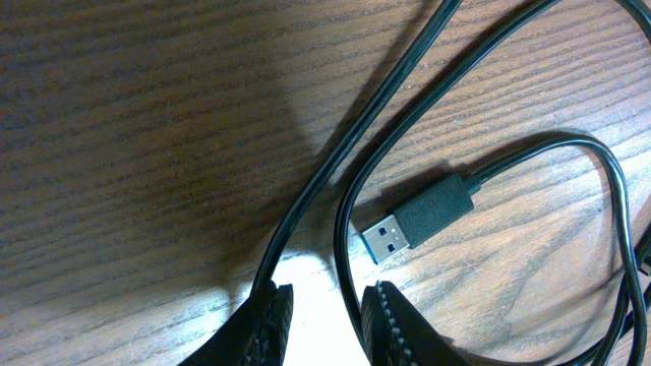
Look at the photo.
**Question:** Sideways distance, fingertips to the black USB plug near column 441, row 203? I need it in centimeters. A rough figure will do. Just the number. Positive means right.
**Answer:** +4

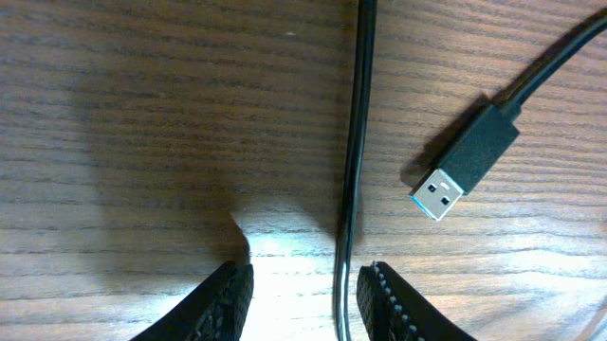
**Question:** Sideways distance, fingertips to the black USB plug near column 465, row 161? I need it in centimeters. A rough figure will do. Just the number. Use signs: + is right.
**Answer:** +5

